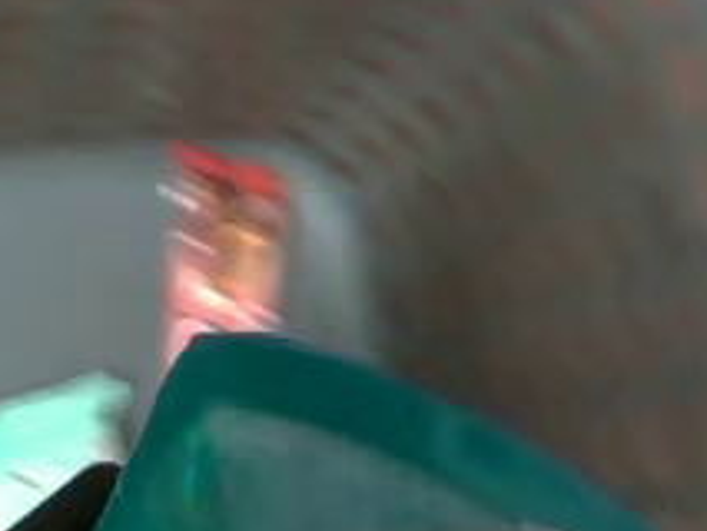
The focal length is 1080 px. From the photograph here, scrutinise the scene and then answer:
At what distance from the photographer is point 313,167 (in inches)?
18.92

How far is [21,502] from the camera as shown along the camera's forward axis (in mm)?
390

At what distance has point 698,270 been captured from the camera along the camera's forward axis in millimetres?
324

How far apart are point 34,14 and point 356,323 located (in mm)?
210

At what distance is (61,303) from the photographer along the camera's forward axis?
17.07 inches

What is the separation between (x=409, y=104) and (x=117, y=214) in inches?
5.01

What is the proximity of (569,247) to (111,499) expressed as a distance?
0.296 meters

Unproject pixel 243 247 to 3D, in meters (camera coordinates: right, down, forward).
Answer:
(-0.044, -0.009, 0.456)

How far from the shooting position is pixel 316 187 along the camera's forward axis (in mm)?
484

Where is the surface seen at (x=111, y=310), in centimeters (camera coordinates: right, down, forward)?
(-9.4, 1.7, 44.1)

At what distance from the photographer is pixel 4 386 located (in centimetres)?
41.9

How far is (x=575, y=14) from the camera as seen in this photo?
33.9cm

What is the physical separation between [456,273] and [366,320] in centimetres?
6.5

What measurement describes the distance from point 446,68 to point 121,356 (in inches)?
6.73

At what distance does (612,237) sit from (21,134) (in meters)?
0.220

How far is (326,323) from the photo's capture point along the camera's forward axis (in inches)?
18.79

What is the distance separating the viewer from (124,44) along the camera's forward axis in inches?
14.02

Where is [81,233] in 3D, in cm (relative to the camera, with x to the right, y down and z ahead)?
(-10.7, -1.4, 44.1)
